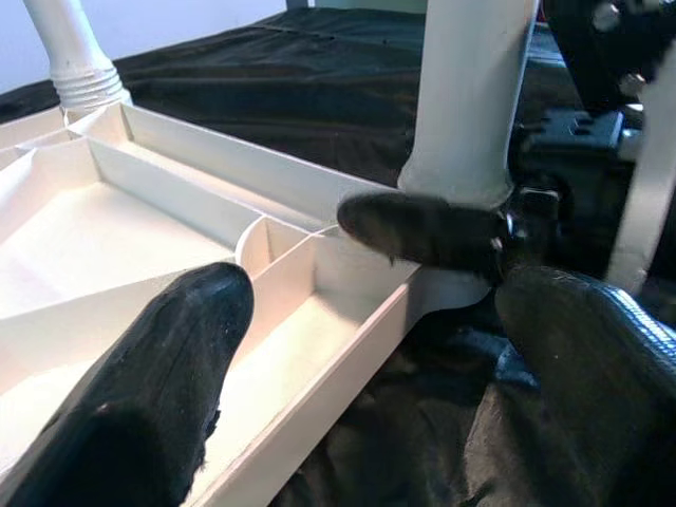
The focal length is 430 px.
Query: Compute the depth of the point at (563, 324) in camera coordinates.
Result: 7.7 cm
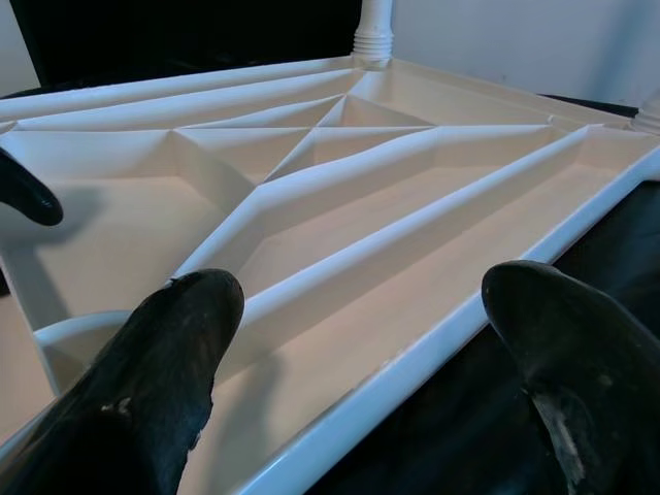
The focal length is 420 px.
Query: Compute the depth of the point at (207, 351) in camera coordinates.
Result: 7.9 cm
